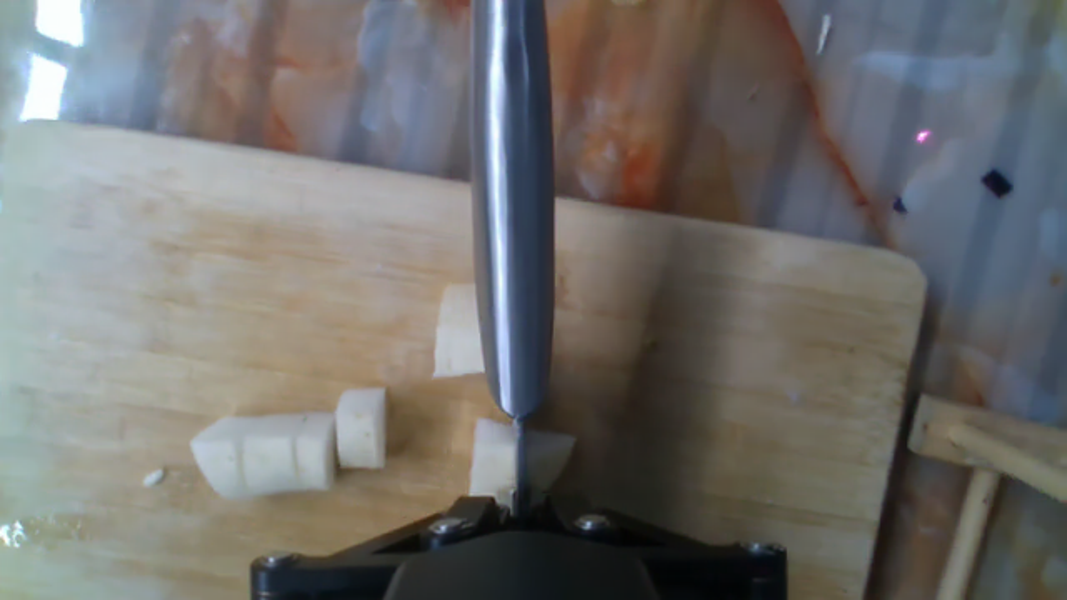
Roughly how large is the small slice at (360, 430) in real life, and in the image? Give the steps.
Real span ≈ 2.6 cm
Endpoints: (360, 390), (360, 467)
Apparent span = 467 - 390 = 77 px
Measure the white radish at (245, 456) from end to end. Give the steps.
Real span ≈ 4.4 cm
Endpoints: (196, 459), (334, 452)
Apparent span = √((334 - 196)² + (459 - 452)²) = 138 px
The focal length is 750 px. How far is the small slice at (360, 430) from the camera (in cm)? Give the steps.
Depth = focal length × real span / apparent span = 750 × 2.6 / 77 = 25.3 cm
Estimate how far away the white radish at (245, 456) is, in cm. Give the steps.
Depth = focal length × real span / apparent span = 750 × 4.4 / 138 = 23.9 cm
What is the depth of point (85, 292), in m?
0.273
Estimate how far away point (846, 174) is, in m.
0.283
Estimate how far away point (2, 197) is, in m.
0.270
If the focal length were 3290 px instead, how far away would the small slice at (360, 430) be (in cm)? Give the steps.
Depth = focal length × real span / apparent span = 3290 × 2.6 / 77 = 111.1 cm
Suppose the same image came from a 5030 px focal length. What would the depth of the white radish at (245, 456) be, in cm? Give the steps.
Depth = focal length × real span / apparent span = 5030 × 4.4 / 138 = 160.4 cm
